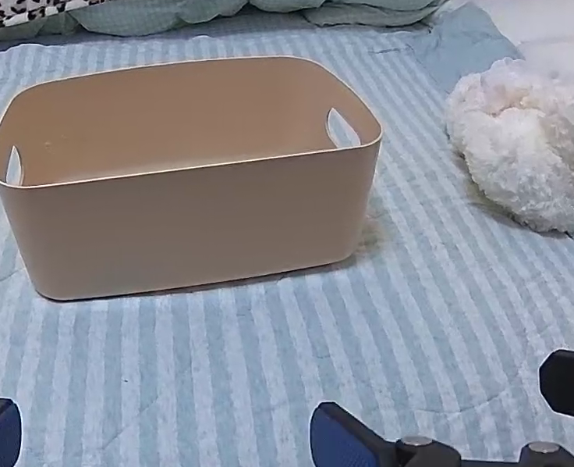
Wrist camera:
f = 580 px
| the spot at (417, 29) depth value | 41.7 inches |
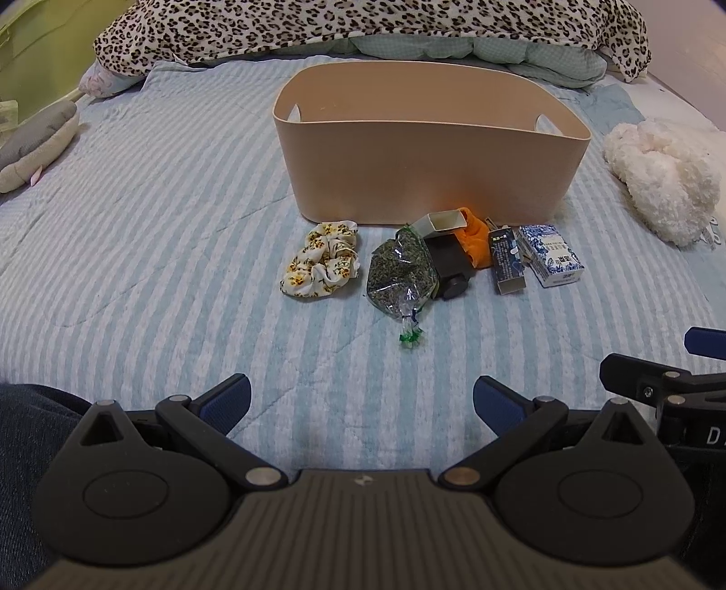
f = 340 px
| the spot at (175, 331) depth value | 10.2 inches |
